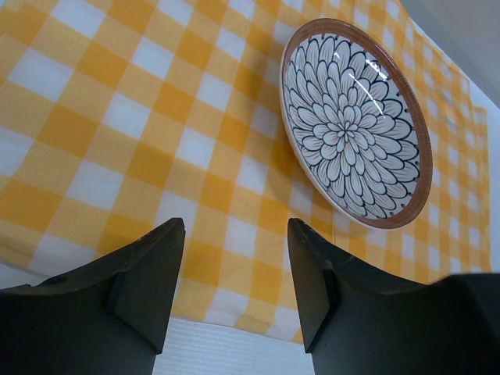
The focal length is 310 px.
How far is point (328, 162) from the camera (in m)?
0.283
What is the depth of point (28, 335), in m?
0.048
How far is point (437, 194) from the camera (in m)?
0.379
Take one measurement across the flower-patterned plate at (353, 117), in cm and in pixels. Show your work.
Actual size ≈ 19.9 cm
Opposite edges: (311, 22), (398, 227)
Size in the image = √((398 − 311)² + (227 − 22)²) = 223 px
